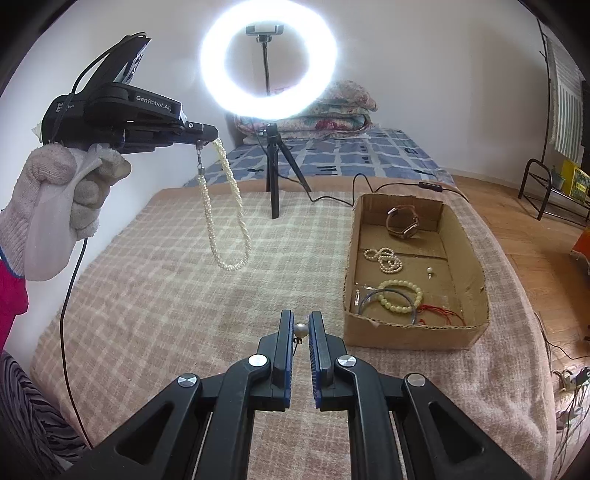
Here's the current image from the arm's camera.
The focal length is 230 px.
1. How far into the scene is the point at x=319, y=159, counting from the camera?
Roughly 80.8 centimetres.
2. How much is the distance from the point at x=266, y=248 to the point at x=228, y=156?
Estimated: 89.9 centimetres.
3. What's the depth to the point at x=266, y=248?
39.4 centimetres or so.
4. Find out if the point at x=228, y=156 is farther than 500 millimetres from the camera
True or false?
true
